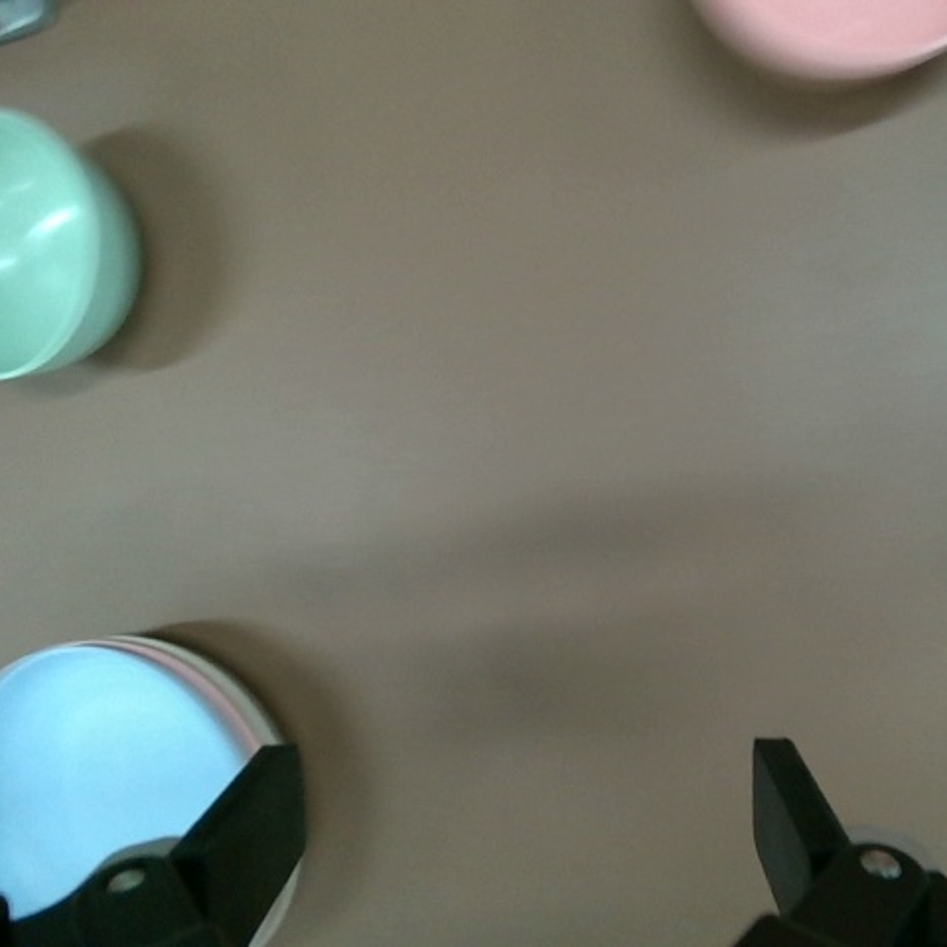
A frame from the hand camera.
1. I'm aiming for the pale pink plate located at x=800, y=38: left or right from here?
right
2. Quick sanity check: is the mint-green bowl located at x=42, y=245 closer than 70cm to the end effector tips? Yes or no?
yes
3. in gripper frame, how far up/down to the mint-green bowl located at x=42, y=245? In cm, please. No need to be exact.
15cm up
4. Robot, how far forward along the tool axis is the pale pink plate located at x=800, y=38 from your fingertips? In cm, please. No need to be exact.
around 17cm
